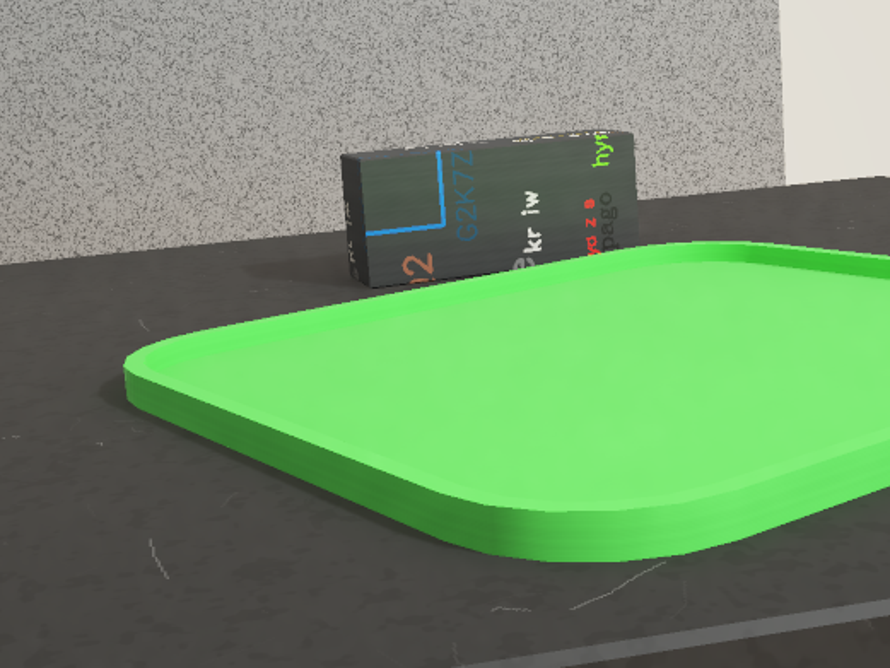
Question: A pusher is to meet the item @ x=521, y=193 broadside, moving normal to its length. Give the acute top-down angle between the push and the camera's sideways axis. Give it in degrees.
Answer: 74 degrees.

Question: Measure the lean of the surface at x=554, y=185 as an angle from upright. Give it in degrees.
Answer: 0 degrees.

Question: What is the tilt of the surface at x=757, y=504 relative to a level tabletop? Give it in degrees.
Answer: 90 degrees.

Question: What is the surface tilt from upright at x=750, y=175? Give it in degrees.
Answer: 0 degrees.

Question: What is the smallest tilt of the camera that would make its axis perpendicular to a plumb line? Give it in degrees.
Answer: 12 degrees.

